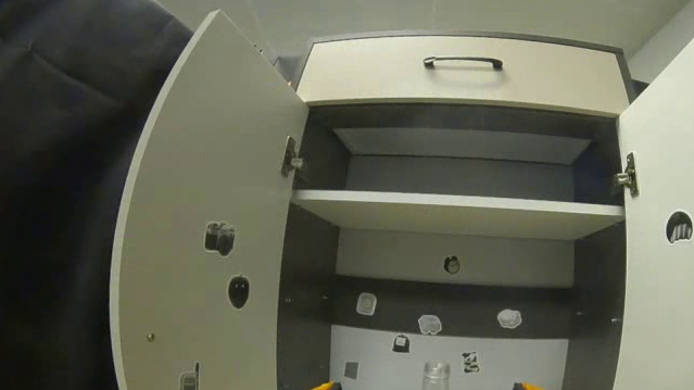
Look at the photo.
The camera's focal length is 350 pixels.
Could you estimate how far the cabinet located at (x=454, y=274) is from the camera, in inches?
The depth is 24.3 inches.
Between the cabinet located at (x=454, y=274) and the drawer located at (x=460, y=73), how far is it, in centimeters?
Around 41.1 centimeters, point to point.
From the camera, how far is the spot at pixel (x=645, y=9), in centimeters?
Estimated at 108.0 centimeters.
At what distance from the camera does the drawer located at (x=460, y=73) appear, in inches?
Around 18.4 inches.
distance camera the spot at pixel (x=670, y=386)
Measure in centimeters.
Maybe 16.3 centimeters.
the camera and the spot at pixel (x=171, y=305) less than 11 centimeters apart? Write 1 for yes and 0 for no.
0
